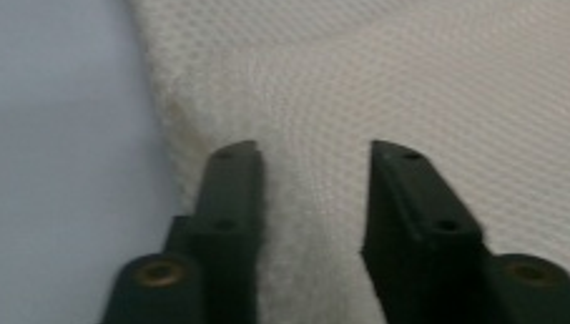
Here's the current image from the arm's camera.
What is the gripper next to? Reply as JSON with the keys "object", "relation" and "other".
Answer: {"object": "gripper", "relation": "next to", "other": "cream cloth"}
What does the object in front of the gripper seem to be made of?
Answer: Textured woven fabric
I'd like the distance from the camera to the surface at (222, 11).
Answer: 16.2 centimetres
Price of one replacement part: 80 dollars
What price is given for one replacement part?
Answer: One replacement part costs 80 dollars.
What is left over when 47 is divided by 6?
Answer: A remainder of 5
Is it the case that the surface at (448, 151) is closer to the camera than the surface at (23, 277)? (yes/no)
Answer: no
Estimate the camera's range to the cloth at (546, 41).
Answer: 20.9 centimetres
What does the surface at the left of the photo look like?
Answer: A plain, smooth bluish-grey surface
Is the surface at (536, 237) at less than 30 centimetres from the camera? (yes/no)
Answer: yes
